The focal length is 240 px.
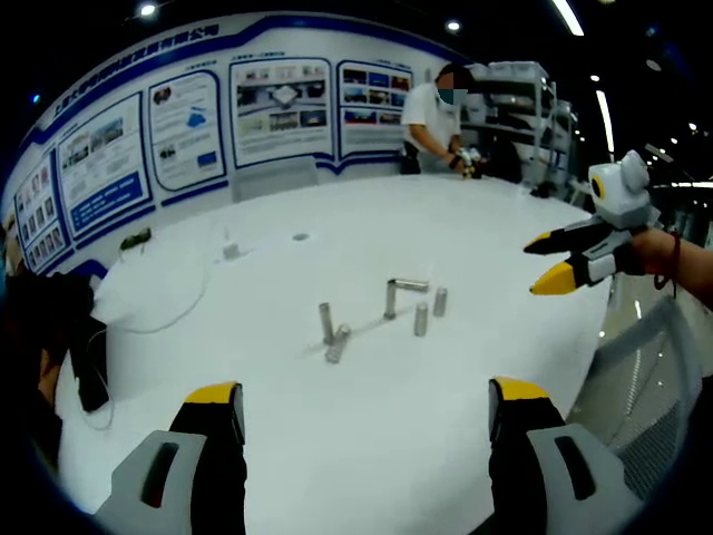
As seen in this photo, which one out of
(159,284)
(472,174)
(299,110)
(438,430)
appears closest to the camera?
(438,430)

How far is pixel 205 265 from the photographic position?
455mm

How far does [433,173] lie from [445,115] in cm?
42.8

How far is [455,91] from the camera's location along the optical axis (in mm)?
1090

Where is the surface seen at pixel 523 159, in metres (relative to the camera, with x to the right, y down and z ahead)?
(1.644, -1.154, 1.791)

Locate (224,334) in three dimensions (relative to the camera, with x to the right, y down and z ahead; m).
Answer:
(-0.195, 0.088, 0.288)

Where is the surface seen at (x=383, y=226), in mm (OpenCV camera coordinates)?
(57, -119, 599)

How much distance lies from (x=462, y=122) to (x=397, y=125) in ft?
2.509

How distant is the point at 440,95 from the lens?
1141 mm

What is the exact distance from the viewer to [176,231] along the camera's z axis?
0.692 m

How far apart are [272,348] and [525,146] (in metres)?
3.945

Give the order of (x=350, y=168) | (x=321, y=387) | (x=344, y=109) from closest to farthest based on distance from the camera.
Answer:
(x=321, y=387)
(x=344, y=109)
(x=350, y=168)

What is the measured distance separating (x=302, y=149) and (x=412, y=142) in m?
1.125

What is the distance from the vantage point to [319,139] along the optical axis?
200.7 centimetres

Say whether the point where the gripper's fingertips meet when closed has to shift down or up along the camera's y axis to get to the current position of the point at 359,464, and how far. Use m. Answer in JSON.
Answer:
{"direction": "down", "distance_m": 0.108}

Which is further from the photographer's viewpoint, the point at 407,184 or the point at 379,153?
the point at 379,153

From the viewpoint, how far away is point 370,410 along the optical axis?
20.4 cm

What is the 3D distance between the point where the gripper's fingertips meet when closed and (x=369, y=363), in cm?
14.7

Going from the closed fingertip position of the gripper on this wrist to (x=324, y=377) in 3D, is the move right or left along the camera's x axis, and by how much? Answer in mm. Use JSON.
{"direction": "left", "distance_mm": 44}

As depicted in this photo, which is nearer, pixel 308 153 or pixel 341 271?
pixel 341 271

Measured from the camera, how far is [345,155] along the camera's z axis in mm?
2231

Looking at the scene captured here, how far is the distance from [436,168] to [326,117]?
124.5 cm

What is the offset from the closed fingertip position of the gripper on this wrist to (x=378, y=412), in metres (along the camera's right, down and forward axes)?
(0.013, 0.078, 0.087)

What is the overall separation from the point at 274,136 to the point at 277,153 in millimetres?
168

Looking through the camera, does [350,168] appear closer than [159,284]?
No

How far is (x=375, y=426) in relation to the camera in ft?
0.621

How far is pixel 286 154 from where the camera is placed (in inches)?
76.19
